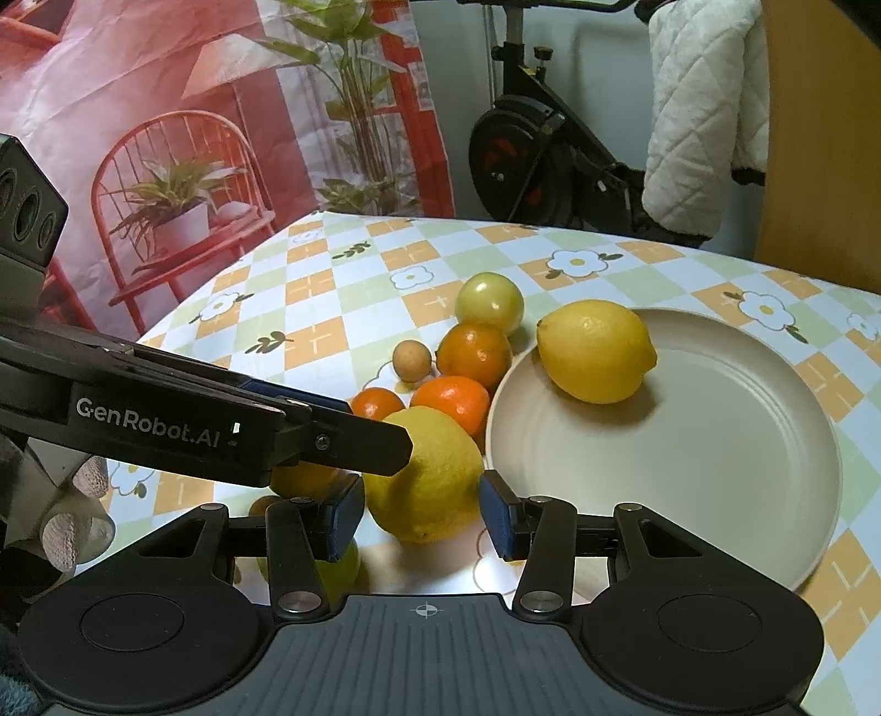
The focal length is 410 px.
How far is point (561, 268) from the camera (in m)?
0.339
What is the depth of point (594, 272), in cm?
32.5
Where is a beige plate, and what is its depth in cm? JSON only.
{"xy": [723, 443], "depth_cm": 17.3}
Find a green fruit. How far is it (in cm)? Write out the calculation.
Position in the image: (490, 299)
Edge pixels: (458, 292), (524, 310)
Span in the image = sqrt((524 - 458)**2 + (310 - 292)**2) = 68 px
True span ~ 4.5 cm
Depth = focal length * true span / span in the image = 410 * 4.5 / 68 = 27.1 cm
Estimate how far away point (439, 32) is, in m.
1.039
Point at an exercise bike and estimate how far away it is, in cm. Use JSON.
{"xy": [539, 167], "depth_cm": 103.4}
